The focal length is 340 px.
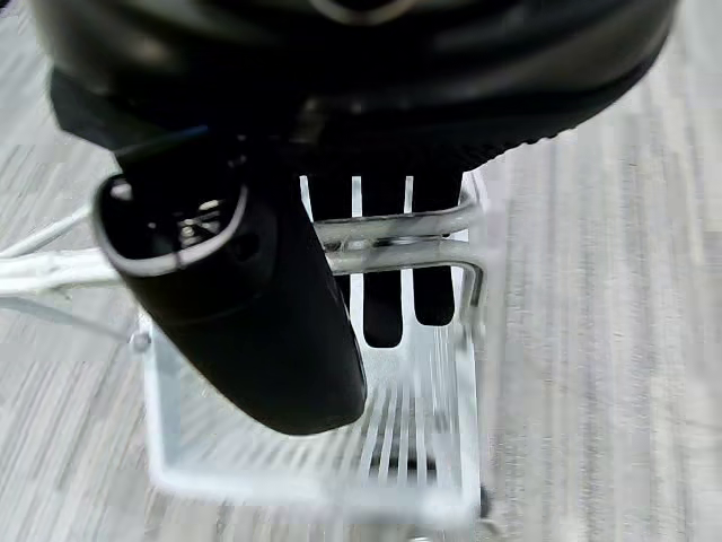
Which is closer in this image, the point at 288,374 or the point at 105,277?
the point at 288,374

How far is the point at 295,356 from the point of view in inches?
2.71

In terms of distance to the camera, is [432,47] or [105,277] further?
[105,277]

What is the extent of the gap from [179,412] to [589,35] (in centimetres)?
37.1

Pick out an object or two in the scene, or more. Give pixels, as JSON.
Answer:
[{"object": "thin metal handle", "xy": [384, 232]}]

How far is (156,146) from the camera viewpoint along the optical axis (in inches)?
1.95

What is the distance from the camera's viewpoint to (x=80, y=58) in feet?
0.145

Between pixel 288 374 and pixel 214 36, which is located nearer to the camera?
pixel 214 36

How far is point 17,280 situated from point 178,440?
0.753 ft

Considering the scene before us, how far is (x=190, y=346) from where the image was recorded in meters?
0.061

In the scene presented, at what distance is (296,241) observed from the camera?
6.0 centimetres

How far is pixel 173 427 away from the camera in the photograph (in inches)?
12.24

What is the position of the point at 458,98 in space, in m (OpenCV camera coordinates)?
(0.014, -0.027, 0.049)

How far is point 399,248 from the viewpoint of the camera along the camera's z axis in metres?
0.102

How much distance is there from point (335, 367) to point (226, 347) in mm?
27

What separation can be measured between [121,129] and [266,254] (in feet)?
0.095

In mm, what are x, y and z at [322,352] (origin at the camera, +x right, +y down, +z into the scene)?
(-8, 15, 73)

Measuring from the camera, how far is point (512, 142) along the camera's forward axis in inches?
2.36
